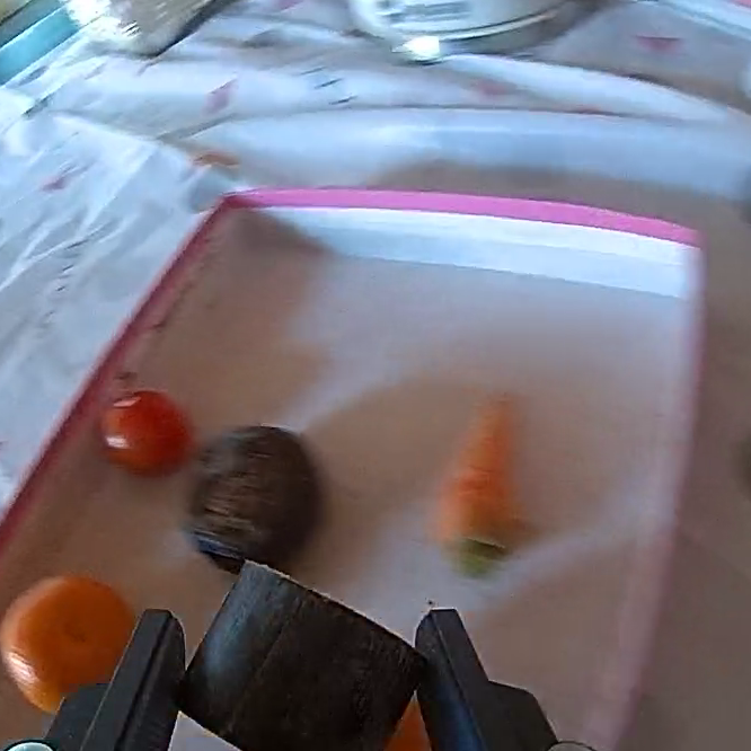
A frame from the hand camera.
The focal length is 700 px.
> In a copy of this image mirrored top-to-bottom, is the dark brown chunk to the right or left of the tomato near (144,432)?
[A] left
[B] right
B
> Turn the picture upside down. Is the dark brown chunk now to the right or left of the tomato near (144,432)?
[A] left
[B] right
A
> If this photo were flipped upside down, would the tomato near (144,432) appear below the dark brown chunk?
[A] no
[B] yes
B
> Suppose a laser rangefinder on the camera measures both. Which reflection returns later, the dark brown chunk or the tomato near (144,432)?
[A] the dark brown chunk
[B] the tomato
B
